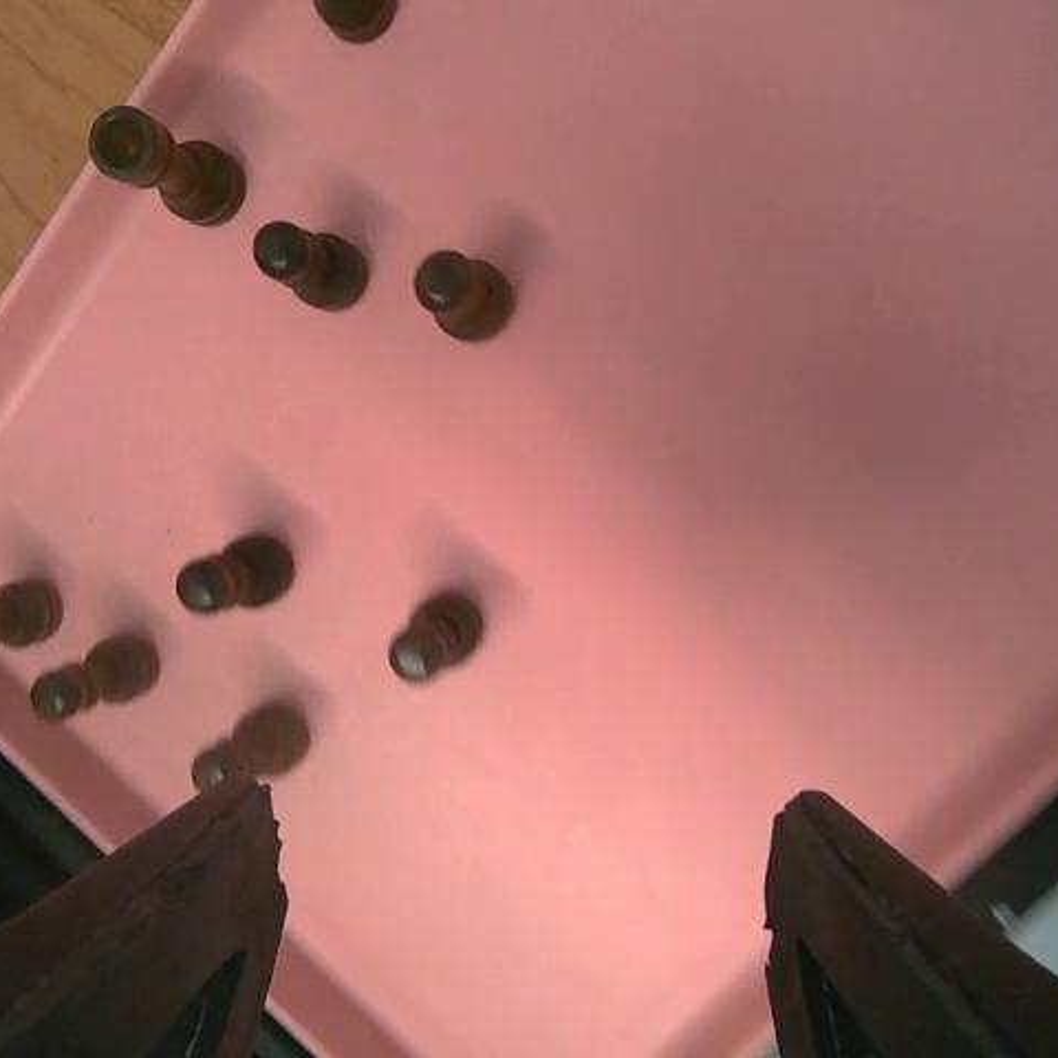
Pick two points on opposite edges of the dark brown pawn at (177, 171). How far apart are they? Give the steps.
True size: about 3.2 cm
Edge pixels: (91, 128), (241, 203)
Size in the image = sqrt((241 - 91)^2 + (203 - 128)^2) = 168 px
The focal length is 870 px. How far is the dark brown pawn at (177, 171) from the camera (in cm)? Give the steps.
Depth = focal length * true size / size in the image = 870 * 3.2 / 168 = 16.6 cm
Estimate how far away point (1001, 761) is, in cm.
16.1
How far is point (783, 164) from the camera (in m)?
0.162
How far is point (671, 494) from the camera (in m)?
0.172
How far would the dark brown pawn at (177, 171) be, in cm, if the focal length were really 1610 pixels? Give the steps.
Depth = focal length * true size / size in the image = 1610 * 3.2 / 168 = 30.7 cm
